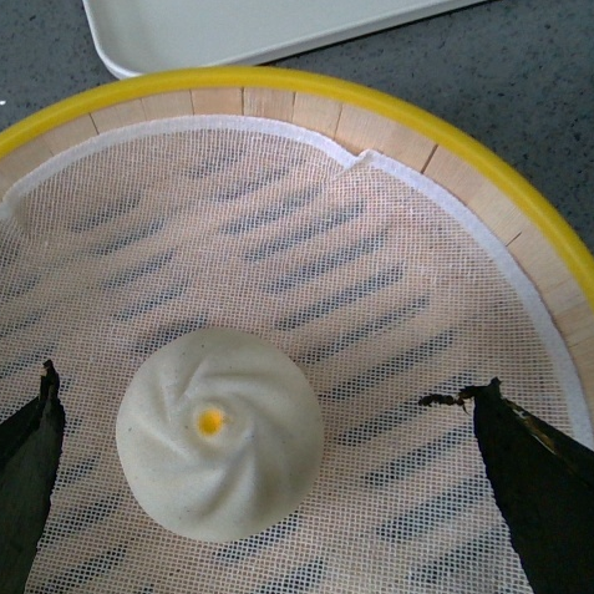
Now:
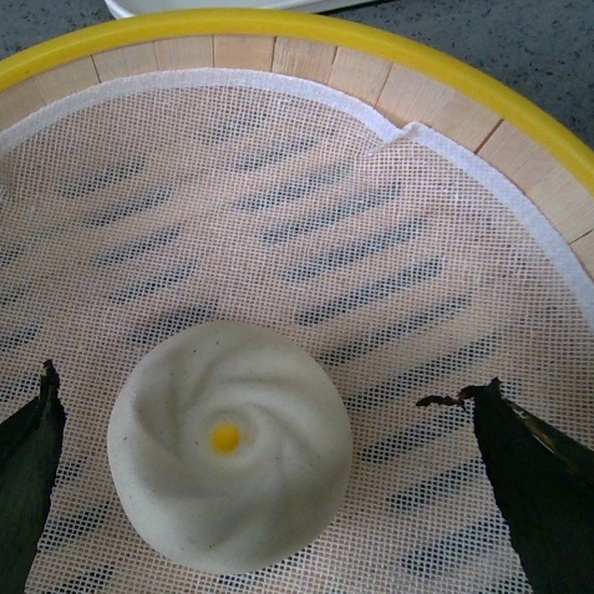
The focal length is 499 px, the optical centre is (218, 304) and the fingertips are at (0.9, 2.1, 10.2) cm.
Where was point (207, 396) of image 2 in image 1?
[194, 389]
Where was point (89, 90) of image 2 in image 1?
[89, 141]
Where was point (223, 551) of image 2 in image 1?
[214, 518]
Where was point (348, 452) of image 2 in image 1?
[318, 433]
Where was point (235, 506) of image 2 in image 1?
[221, 478]
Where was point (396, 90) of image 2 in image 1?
[349, 124]
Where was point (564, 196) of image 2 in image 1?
[495, 205]
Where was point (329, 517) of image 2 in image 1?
[305, 489]
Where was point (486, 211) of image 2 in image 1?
[437, 221]
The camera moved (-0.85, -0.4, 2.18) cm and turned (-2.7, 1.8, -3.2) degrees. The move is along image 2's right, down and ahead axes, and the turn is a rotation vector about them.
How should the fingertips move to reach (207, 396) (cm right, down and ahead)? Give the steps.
Match in image 1: (194, 389)
Lens distortion: small
With the camera's turn undone = (194, 389) rotated by (2.7, -1.8, 3.2) degrees = (174, 363)
Parallax in x = 174 − 207 = -33 px
Pixels from centre = 174 − 218 = -44 px
Depth = (focal length × move right − pixels from centre × move ahead) ÷ parallax = (499 × (-0.85) − (-44) × 2.18) ÷ (-33) = (-424.15 − (-95.92)) ÷ (-33) = -328.23 ÷ (-33) = 9.9 cm
Right of the camera = (x − centre x) × depth ÷ focal length = (207 − 218) × 9.9 ÷ 499 = -0.2 cm
Down from the camera = (y − centre y) × depth ÷ focal length = (396 − 304) × 9.9 ÷ 499 = 1.8 cm
From the fingertips = (right, down, depth) − fingertips = (-0.2, 1.8, 9.9) − (0.9, 2.1, 10.2) = (-1.1, -0.3, -0.3) cm
Between the fingers? yes
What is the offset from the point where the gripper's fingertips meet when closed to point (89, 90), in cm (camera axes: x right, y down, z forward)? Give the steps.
Match in image 1: (89, 141)
Lens distortion: small, but there's too little parallax to triangulate reliably
Depth by eye ≈ 14.1 cm
Right of the camera = (x − centre x) × depth ÷ focal length = (89 − 218) × 14.1 ÷ 499 = -3.6 cm
Down from the camera = (y − centre y) × depth ÷ focal length = (90 − 304) × 14.1 ÷ 499 = -6.0 cm
From the fingertips = (right, down, depth) − fingertips = (-3.6, -6.0, 14.1) − (0.9, 2.1, 10.2) = (-4.5, -8.1, 3.9) cm
Between the fingers? no
